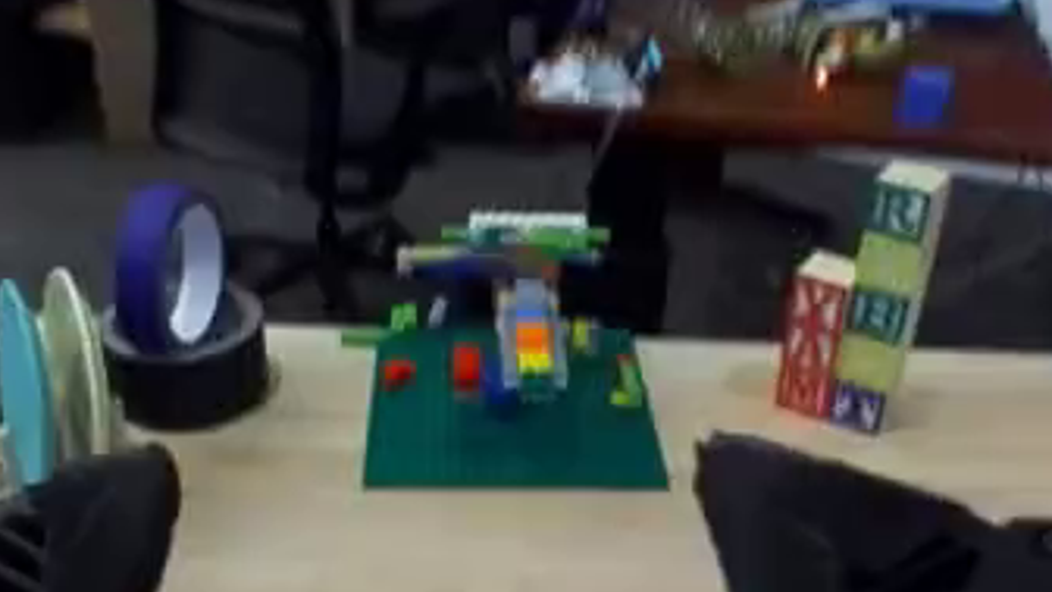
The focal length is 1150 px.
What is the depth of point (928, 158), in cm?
133.2
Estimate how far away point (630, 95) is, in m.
1.413
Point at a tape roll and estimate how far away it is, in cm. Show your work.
Pixel: (170, 233)
Edges: (169, 186), (169, 349)
Span in pixels = 349 - 186 = 163 px
Real span ≈ 8.6 cm
Depth = focal length * real span / span in pixels = 1150 * 8.6 / 163 = 60.7 cm
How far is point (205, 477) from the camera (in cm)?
60.2
